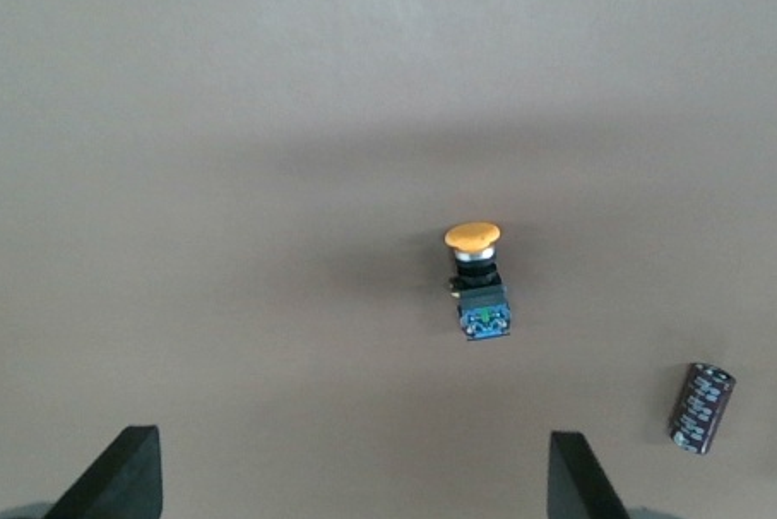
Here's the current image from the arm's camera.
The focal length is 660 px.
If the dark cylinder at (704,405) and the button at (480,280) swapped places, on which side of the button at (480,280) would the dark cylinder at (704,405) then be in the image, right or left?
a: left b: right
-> a
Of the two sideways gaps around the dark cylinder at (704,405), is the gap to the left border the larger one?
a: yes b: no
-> a
